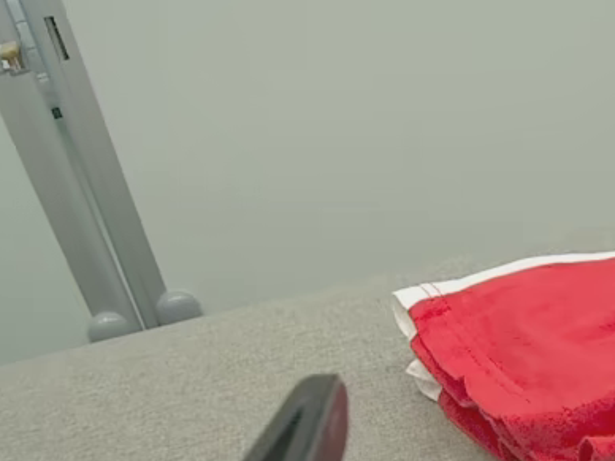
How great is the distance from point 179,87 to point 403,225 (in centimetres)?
22.7

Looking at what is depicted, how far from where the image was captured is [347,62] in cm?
68.7

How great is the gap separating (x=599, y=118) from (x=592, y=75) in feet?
0.140

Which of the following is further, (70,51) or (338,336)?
(70,51)

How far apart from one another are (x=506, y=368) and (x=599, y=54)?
1.770 feet

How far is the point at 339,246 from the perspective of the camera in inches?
29.37

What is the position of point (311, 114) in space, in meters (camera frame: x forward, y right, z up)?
(0.699, 0.006, 0.097)

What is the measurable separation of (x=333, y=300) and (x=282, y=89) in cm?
30.9

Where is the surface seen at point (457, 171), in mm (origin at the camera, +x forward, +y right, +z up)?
(733, 140, 55)

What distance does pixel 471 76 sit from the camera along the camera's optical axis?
707 mm

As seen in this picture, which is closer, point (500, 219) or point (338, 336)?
point (338, 336)

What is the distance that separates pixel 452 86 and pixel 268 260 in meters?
0.230

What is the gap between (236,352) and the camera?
388 millimetres

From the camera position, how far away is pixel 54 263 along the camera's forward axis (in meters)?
0.721

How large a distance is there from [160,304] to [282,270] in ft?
0.369

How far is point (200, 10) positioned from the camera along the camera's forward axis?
66.0 cm

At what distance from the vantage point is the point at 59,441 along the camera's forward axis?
346 millimetres

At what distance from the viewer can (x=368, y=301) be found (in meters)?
0.411

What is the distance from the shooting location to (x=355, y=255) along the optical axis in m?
0.752

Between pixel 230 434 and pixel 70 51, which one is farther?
pixel 70 51

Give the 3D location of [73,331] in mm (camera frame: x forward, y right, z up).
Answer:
(748, -206, -94)
